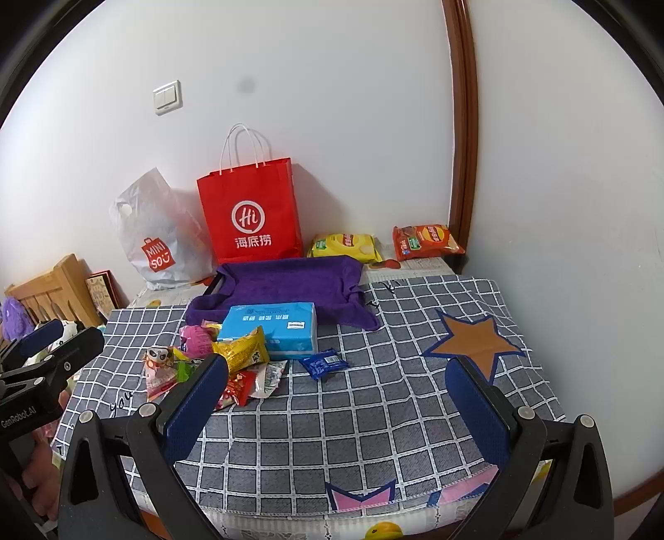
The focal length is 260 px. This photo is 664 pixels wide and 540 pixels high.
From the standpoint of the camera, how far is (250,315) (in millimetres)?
405

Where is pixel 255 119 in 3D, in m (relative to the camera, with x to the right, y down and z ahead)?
(-0.208, -0.414, 0.527)

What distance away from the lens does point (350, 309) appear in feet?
1.49

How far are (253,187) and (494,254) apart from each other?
0.62m

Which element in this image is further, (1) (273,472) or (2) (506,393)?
(2) (506,393)

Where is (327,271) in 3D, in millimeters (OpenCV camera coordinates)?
(-24, -28, 617)

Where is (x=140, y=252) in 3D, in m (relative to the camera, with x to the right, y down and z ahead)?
(-0.543, -0.084, 0.549)

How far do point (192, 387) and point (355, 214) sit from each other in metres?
0.68

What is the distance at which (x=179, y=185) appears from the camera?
59.3 centimetres

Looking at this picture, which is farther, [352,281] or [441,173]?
[441,173]

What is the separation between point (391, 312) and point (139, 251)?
66.6cm

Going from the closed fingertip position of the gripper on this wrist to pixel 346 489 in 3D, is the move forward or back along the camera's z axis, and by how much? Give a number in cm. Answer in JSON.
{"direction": "forward", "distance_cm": 9.2}

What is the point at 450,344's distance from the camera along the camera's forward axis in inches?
15.48

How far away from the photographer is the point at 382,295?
0.53m

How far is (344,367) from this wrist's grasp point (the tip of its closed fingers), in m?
0.26

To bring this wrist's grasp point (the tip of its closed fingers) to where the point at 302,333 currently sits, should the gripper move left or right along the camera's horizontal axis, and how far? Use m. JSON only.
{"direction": "left", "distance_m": 0.053}

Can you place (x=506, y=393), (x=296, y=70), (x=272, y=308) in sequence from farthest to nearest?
(x=296, y=70), (x=272, y=308), (x=506, y=393)

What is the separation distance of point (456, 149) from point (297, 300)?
0.59 m

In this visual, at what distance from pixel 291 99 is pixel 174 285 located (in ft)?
1.92

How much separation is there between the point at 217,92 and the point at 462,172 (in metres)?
0.70

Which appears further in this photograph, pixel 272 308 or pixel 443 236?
pixel 443 236

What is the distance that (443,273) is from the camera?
60.3cm

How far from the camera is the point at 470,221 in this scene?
2.211 feet

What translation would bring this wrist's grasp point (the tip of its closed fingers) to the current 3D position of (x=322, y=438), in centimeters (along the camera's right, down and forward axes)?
(-2.0, 15.9, 15.2)

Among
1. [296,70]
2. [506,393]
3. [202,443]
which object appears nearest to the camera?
[202,443]

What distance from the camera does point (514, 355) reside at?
34.3cm

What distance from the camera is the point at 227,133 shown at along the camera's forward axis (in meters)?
0.54
